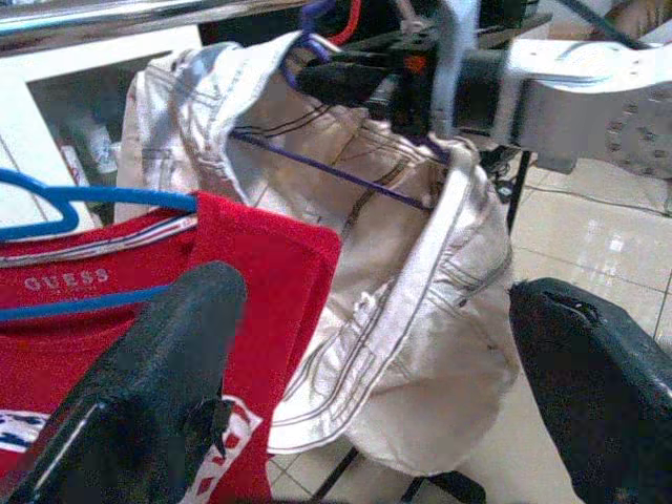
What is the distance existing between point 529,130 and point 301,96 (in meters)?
0.188

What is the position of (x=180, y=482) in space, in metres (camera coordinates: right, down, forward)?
(-0.026, 0.038, 0.071)

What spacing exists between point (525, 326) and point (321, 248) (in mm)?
164

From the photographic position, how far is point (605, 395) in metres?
0.069

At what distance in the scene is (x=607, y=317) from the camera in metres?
0.076

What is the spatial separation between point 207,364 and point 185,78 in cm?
29.8

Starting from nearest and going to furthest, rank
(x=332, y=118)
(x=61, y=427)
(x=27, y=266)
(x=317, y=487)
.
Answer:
(x=61, y=427) → (x=27, y=266) → (x=332, y=118) → (x=317, y=487)

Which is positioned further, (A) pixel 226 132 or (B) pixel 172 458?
(A) pixel 226 132

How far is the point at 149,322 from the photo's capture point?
2.80 inches

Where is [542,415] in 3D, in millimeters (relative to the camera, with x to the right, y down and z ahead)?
(39, 31, 82)

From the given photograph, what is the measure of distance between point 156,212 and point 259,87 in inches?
4.66

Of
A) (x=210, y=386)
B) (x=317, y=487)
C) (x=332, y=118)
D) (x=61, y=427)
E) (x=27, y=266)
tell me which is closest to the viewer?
(x=61, y=427)

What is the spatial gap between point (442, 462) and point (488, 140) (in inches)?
11.07

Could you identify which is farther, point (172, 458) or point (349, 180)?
point (349, 180)

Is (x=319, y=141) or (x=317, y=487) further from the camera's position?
(x=317, y=487)

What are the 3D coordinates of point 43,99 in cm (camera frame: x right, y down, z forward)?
(-43.5, -22.6, 62.7)

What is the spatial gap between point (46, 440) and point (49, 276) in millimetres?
228

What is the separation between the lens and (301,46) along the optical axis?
0.318 meters

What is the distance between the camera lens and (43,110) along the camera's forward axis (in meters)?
0.631

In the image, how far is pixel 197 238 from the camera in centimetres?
23.7

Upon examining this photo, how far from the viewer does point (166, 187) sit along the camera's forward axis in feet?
1.076

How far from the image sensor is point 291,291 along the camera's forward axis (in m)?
0.263

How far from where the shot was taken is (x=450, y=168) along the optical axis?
1.070ft
